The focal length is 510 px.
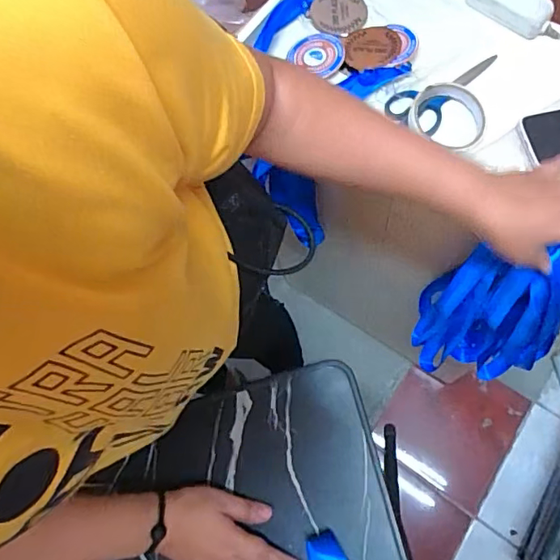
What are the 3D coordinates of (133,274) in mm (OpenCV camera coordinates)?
(-66, -4, 243)

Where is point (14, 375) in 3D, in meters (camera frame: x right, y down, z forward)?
(-0.114, 0.040, 0.244)

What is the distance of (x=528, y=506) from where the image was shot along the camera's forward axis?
1.167 m

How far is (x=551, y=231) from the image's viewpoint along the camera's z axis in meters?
0.415

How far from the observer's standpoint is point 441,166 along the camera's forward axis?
39.1 cm

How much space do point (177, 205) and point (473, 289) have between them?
0.421 metres

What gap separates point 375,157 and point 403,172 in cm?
2.6

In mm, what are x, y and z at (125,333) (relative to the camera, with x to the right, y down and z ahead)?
(-71, 23, 255)

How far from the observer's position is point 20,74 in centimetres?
15.1

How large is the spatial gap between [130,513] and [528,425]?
3.373ft

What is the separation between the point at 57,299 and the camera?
0.703ft

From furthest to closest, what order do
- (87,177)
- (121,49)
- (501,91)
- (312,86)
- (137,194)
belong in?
1. (501,91)
2. (312,86)
3. (137,194)
4. (87,177)
5. (121,49)

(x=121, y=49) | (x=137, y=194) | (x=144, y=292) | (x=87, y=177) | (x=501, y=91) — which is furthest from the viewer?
(x=501, y=91)

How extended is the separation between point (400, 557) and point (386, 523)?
0.037 metres

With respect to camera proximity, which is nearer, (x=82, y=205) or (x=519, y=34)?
(x=82, y=205)

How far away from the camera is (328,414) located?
0.613 metres

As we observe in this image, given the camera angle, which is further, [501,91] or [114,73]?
[501,91]

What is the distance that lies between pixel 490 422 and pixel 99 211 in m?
1.228

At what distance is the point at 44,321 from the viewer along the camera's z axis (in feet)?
0.723

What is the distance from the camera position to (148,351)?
11.03 inches

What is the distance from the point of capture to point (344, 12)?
24.65 inches

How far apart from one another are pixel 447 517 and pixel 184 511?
2.957 ft

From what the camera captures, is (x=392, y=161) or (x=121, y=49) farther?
(x=392, y=161)
